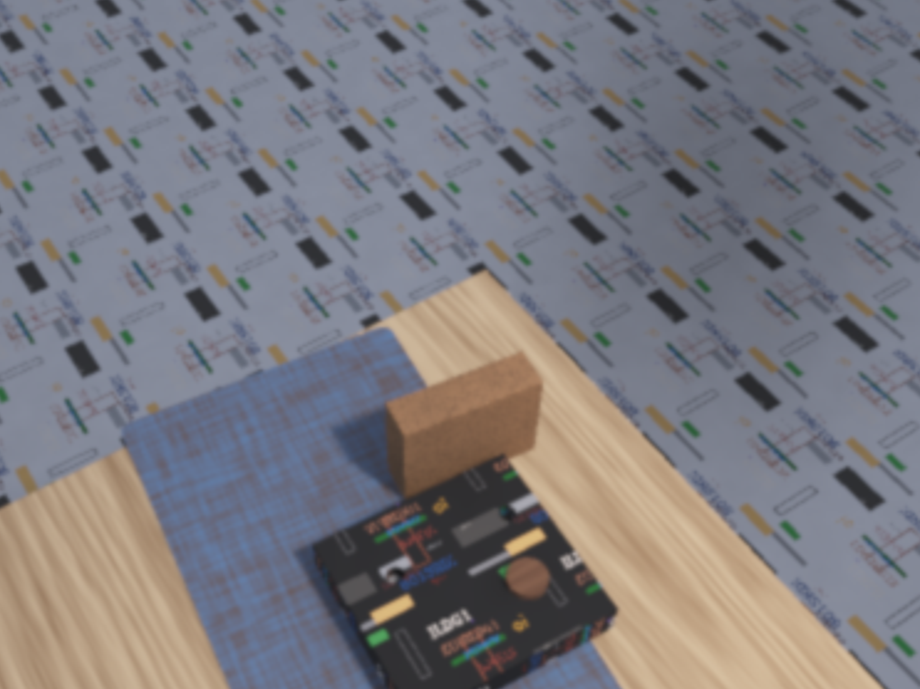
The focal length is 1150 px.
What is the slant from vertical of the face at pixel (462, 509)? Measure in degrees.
90
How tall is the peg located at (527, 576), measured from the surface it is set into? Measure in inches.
0.3
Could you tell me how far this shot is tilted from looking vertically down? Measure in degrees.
40
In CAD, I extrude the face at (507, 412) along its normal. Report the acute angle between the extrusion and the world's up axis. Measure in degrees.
90
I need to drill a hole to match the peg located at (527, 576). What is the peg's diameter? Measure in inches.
1.2
